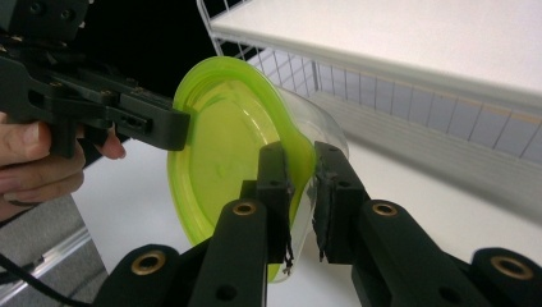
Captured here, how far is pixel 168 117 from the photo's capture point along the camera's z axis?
0.153m

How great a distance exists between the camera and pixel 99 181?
1.563ft

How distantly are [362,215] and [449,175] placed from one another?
30.8 cm

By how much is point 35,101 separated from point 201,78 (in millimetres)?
86

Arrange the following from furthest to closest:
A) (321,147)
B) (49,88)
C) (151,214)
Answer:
(151,214) → (49,88) → (321,147)

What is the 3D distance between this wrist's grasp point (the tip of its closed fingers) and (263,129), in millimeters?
23

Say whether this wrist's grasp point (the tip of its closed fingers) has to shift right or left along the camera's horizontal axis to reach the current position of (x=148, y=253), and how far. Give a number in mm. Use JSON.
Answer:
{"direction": "left", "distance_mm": 34}

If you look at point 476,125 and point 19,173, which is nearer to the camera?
point 19,173

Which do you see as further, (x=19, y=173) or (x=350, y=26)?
(x=350, y=26)

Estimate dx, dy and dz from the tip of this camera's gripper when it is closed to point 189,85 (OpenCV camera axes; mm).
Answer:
(-54, -45, 44)

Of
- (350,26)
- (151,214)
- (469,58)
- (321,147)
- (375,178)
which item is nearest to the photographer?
(321,147)

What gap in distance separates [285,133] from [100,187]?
0.465 meters

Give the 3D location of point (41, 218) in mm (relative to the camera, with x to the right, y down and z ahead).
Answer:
(-1166, 331, 1404)

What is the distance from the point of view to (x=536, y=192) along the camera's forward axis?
0.282 meters

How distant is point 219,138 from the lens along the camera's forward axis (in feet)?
0.496

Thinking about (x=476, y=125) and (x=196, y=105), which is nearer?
(x=196, y=105)

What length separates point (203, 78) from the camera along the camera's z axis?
5.66 inches

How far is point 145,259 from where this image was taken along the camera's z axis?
0.056 meters

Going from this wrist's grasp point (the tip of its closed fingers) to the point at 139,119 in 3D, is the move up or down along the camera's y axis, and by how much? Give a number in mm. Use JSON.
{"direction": "up", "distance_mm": 25}

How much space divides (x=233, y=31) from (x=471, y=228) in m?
0.307

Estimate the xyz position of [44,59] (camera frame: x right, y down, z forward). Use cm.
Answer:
(-13.8, -5.7, 16.8)

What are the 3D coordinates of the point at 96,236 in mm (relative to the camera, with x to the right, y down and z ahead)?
(-249, 118, 394)

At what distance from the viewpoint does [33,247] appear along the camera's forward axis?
1285 millimetres

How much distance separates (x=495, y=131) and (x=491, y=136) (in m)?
0.011

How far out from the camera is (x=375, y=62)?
18.2 centimetres

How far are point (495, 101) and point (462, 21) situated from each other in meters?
0.080

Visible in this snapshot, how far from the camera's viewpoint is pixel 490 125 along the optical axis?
35.7 centimetres
